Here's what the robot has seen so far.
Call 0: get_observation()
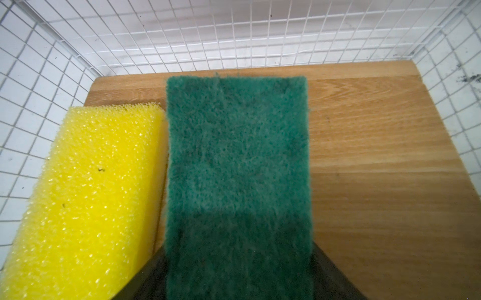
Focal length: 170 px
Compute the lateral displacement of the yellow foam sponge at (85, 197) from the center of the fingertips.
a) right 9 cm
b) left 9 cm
b
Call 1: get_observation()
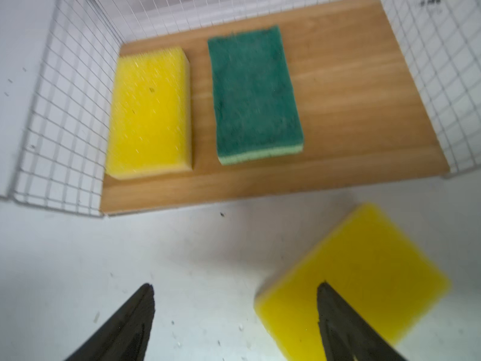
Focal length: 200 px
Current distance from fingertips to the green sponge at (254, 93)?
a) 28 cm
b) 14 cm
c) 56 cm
b
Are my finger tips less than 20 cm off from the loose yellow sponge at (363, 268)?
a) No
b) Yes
b
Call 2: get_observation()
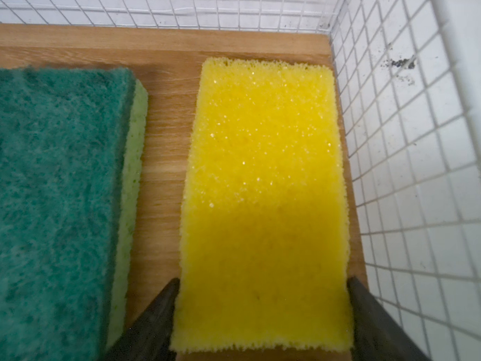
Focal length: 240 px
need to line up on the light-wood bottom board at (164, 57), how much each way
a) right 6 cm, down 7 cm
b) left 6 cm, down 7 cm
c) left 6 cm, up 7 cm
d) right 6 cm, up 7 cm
c
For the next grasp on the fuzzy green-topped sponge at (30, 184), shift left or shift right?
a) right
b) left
b
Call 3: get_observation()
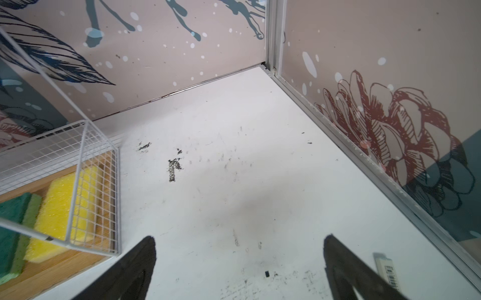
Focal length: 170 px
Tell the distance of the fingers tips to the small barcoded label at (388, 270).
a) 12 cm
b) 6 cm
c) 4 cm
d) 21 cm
d
